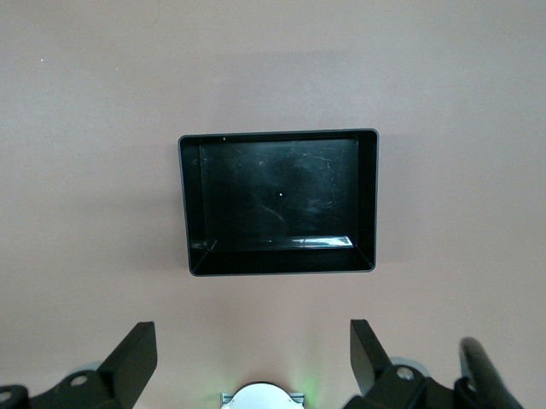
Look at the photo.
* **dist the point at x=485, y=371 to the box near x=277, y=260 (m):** 0.482
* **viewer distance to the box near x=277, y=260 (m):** 0.617
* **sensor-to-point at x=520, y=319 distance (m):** 0.677
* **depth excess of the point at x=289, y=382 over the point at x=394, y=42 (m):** 0.144
